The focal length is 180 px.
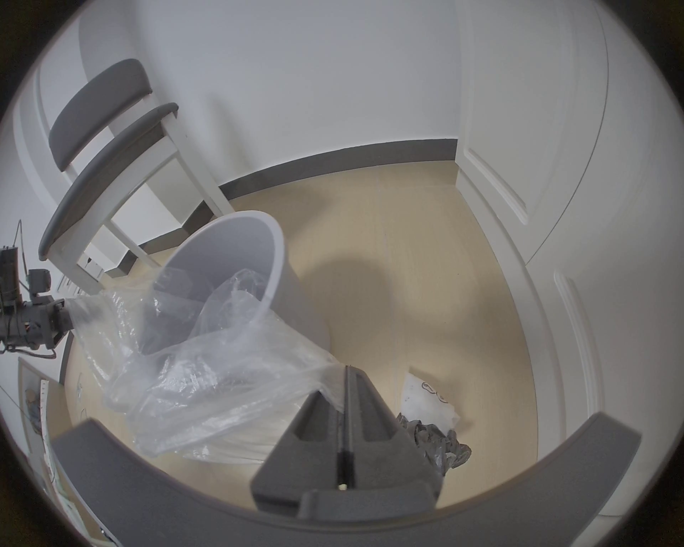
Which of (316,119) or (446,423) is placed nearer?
(446,423)

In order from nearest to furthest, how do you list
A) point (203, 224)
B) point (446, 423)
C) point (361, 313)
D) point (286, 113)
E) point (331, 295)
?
point (446, 423) < point (361, 313) < point (331, 295) < point (286, 113) < point (203, 224)

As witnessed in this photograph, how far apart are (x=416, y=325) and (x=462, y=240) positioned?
0.828 feet

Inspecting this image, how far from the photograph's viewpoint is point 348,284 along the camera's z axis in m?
0.400

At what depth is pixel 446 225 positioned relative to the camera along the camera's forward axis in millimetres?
436

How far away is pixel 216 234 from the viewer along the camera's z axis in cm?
23.0

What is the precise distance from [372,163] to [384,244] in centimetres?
45.1

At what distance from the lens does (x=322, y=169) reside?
0.716m

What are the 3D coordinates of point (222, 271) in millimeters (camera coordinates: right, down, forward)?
(-193, -3, 267)

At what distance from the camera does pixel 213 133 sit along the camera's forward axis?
0.552 metres

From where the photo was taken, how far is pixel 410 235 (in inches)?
17.38

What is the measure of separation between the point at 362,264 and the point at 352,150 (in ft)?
1.690

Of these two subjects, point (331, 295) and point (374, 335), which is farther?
point (331, 295)

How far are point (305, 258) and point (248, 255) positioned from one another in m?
0.215

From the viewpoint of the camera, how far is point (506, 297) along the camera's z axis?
0.298 m

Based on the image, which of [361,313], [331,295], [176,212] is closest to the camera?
[361,313]

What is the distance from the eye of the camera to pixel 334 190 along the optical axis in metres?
0.640

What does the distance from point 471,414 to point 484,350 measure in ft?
0.371

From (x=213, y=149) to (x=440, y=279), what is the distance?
0.991m

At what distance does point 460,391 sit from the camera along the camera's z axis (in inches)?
9.33

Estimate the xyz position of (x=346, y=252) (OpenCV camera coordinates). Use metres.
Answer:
(0.011, -0.053, 0.454)

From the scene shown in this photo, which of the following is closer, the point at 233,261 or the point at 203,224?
the point at 233,261

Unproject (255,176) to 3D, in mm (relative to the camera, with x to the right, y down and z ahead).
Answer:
(-394, -447, 738)
